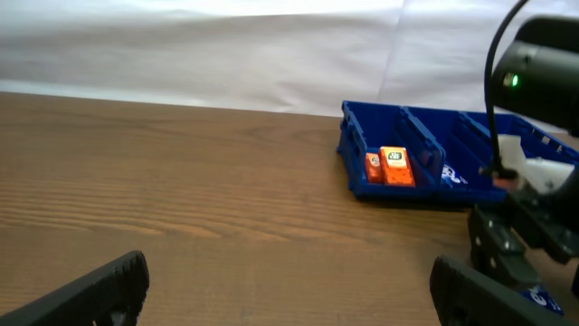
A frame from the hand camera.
Prompt: would 45 centimetres of forward travel leave the gripper short of the orange candy at <393, 167>
Reply YES or NO.
Response: NO

Prompt: Must the end effector translate rightward to align with the tray at <363, 181>? Reply YES or NO.
Response: YES

Prompt: How big is the sideways gap from the hand to the orange candy at <393, 167>, and which way? No need to be exact. Don't use digits.
Response: right thirteen centimetres

Prompt: Along the approach axis only, how far from the fingertips to the tray at <363, 181>? No need to be exact. Don't use digits.
Response: twenty-five centimetres

